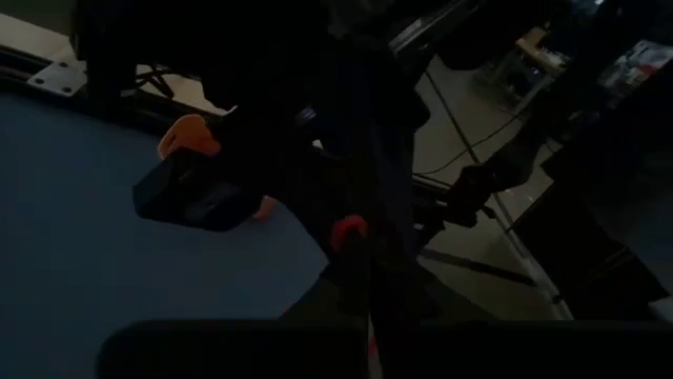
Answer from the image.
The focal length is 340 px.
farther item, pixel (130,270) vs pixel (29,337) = pixel (130,270)
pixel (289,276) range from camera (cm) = 41.6
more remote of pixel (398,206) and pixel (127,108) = pixel (127,108)
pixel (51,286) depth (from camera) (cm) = 30.5
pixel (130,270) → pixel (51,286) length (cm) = 6.3
